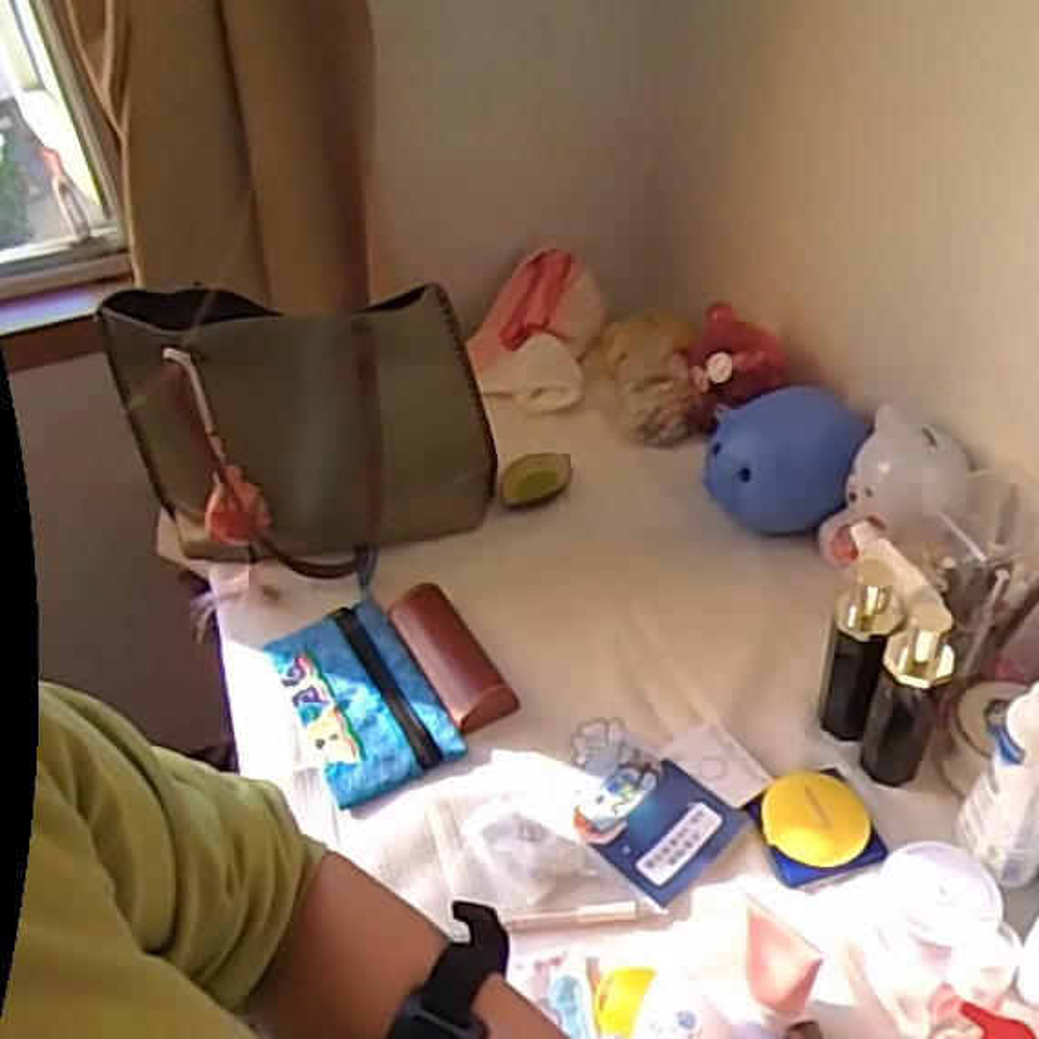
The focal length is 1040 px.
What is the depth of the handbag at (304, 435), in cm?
97.5
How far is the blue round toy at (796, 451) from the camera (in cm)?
103.0
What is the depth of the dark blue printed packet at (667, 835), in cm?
80.3
